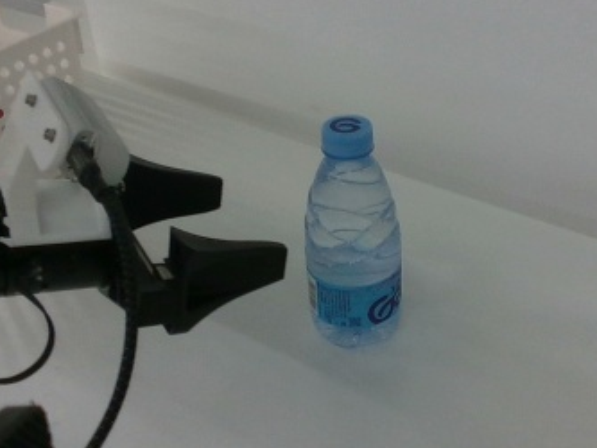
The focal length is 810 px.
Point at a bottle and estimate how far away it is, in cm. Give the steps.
Position in the image: (355, 237)
Opposite edges: (353, 115), (353, 344)
Size in the image = 344 - 115 = 229 px
Physical size ≈ 16.2 cm
Distance from the camera = focal length · physical size / size in the image = 810 · 16.2 / 229 = 57.3 cm
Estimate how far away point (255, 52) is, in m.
0.832
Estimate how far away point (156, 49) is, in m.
0.914
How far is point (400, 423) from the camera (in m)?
0.521
